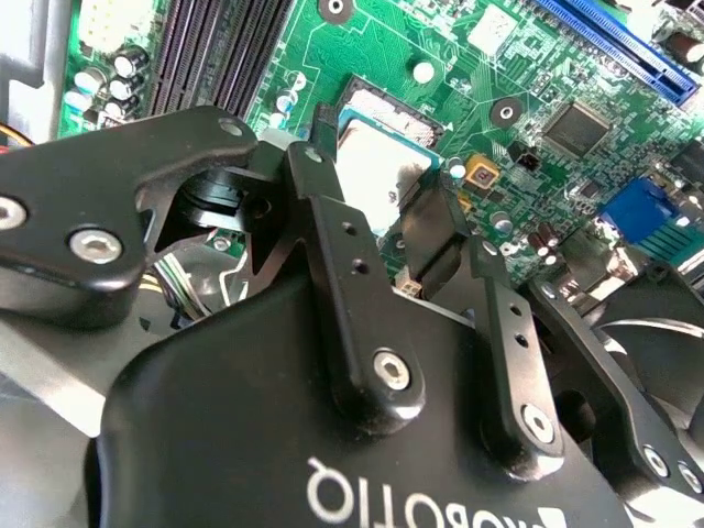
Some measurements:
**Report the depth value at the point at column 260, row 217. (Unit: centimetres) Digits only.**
11.3

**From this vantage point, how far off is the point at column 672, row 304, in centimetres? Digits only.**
14.2

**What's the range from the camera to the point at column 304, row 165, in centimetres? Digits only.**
11.0

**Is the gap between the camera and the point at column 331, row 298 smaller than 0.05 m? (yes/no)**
no

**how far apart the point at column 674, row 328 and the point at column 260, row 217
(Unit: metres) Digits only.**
0.141

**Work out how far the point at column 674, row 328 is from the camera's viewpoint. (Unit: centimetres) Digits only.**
14.6

